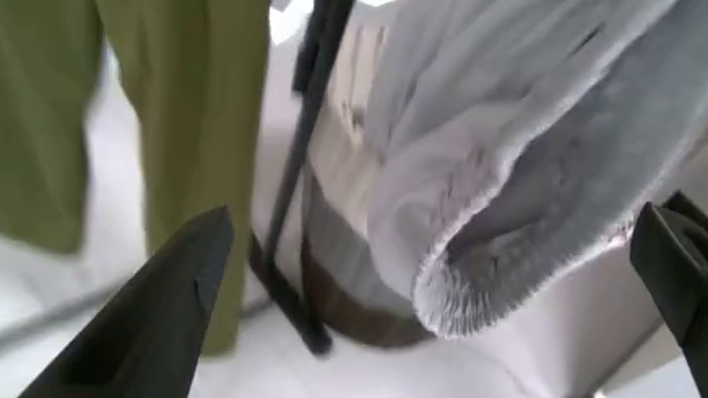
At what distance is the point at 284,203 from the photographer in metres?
0.84

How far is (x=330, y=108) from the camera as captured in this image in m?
0.68

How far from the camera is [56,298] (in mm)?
861

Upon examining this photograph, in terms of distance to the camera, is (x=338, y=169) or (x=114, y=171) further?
(x=114, y=171)

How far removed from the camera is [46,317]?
33.07 inches

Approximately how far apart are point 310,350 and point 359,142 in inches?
18.13

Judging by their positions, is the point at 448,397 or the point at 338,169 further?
the point at 448,397

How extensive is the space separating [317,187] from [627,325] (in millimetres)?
886

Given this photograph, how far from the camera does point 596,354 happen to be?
111.9 centimetres

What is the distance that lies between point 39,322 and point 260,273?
353mm

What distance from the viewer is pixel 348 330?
3.084 ft

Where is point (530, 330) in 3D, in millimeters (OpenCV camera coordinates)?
(383, 287, 1106)

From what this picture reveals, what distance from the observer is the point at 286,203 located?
83.8 centimetres

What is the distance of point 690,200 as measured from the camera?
1.38m

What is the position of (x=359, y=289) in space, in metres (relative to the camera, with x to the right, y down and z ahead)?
(0.010, 0.144, 0.826)

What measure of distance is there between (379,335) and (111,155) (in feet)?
2.04

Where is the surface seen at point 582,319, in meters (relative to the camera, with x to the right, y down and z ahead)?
(0.528, 0.278, 1.168)

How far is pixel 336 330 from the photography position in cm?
95.7

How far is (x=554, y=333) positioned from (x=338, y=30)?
33.48 inches

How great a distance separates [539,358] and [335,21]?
824 mm
